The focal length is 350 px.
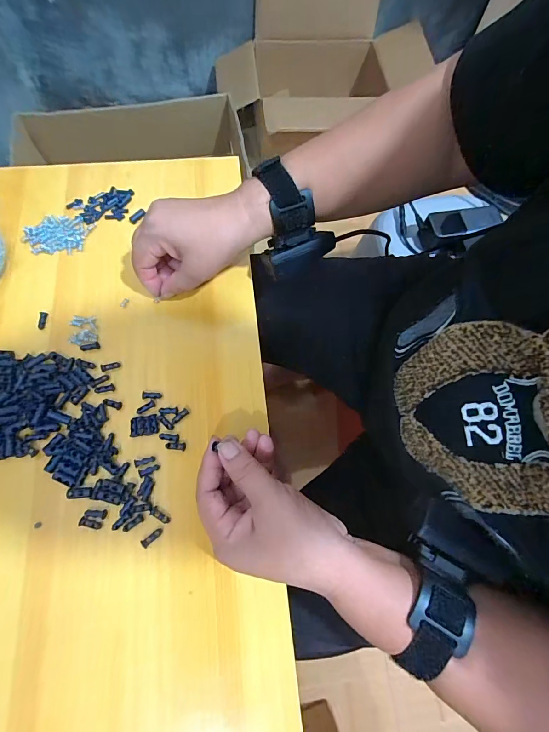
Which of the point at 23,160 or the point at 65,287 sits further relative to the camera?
the point at 23,160

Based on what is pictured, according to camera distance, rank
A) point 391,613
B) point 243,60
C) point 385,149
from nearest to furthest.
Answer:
point 391,613, point 385,149, point 243,60

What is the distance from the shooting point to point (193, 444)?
0.30 metres

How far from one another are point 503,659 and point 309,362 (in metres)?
0.33

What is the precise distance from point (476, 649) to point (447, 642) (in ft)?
0.06

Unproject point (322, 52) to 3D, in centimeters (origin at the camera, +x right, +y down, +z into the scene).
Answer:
(14.2, -93.9, 105.5)

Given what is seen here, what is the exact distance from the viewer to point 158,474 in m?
0.29

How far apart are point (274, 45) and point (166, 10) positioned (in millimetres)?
307

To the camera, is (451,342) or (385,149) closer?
(451,342)

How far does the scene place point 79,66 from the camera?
1.05 metres

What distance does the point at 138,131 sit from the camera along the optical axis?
2.673 ft

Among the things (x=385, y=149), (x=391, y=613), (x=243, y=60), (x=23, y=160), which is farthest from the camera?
(x=243, y=60)

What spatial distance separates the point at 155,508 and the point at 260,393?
12.9 centimetres

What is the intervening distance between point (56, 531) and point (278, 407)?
26.9 centimetres

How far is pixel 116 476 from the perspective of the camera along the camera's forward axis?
0.29 metres

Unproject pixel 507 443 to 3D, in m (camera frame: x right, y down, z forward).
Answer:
(0.147, 0.049, 0.222)

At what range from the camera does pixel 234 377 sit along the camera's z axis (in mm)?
332

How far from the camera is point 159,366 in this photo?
1.078 ft

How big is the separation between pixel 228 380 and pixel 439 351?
182 mm

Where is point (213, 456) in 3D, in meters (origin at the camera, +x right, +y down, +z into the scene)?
(-0.046, 0.068, 0.263)

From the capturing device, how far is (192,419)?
0.31 metres

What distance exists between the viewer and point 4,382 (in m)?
0.31

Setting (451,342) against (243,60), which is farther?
(243,60)
